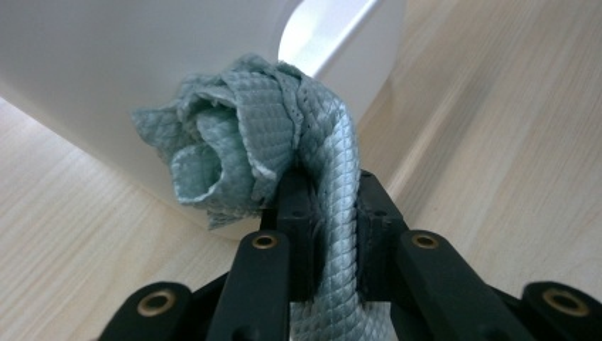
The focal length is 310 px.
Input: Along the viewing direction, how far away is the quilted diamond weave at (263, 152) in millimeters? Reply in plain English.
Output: The image puts the quilted diamond weave at (263, 152) at a depth of 89 millimeters.
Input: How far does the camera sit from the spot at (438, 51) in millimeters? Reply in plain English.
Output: From the lens, the spot at (438, 51) is about 219 millimeters away.
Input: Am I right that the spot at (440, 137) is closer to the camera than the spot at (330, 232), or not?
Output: no
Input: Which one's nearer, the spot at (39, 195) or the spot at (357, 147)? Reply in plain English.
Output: Comparing the spot at (39, 195) and the spot at (357, 147), the smaller distance from the camera belongs to the spot at (357, 147).
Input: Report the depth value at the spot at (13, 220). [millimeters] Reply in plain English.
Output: Along the camera's viewing axis, the spot at (13, 220) is 207 millimeters out.
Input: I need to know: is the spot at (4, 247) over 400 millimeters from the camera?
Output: no
